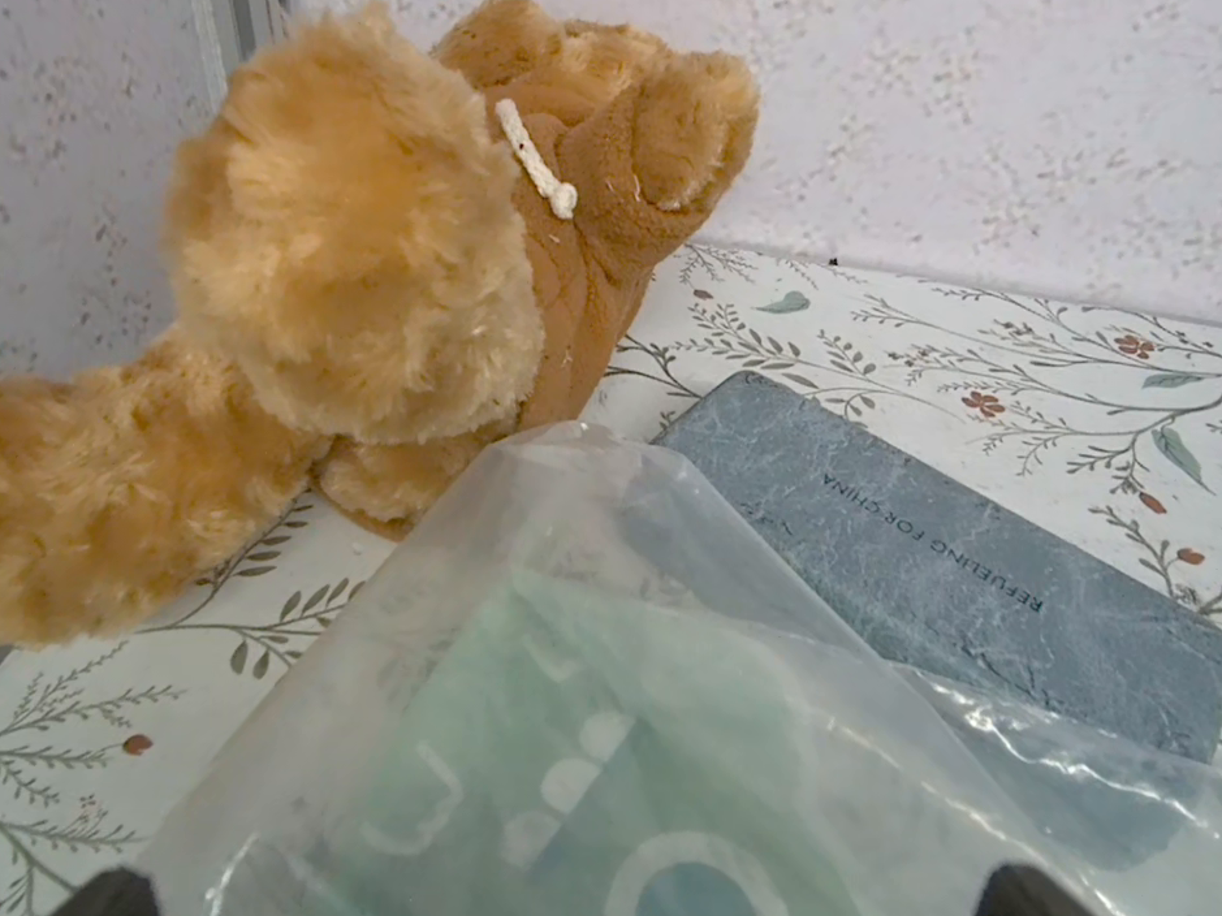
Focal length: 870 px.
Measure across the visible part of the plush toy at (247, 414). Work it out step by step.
Actual size ≈ 26.5 cm
Edges: (35, 643), (608, 26)
Size in the image = sqrt((608 - 35)^2 + (643 - 26)^2) = 842 px
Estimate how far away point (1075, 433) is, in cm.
33.2
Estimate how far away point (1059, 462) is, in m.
0.321
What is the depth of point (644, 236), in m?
0.257
